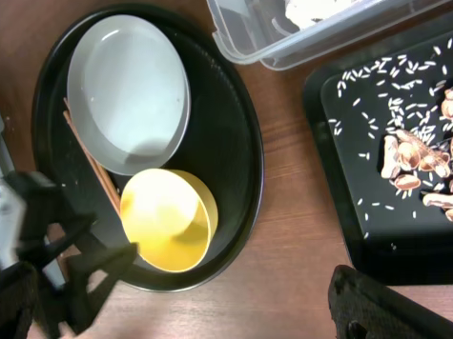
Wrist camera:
Prompt: Looking down the gripper's axis, how far ahead of the tips is the bowl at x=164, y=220? No need to be exact.
Response: 26 cm.

Prompt: For the bowl, what's the left/right correction for the gripper? No need to be exact.
Response: Left by 2 cm.

